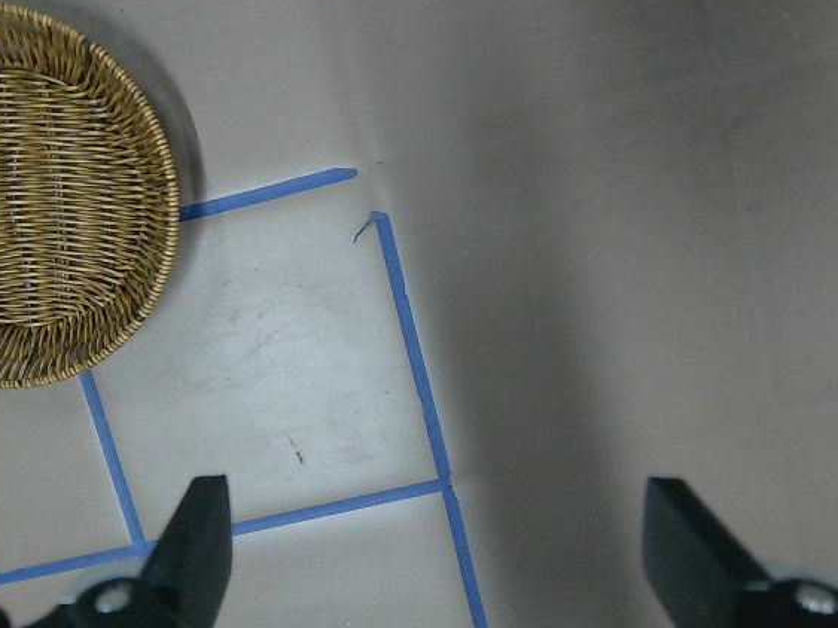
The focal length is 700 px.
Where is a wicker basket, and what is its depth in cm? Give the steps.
Location: (12, 110)
Edges: (32, 11), (32, 384)
Span in pixels = 384 - 11 = 373 px
Physical span: about 24.2 cm
Distance = focal length * physical span / span in pixels = 700 * 24.2 / 373 = 45.4 cm
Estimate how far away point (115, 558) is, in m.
0.529
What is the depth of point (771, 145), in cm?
45.9
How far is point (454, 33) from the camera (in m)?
0.454
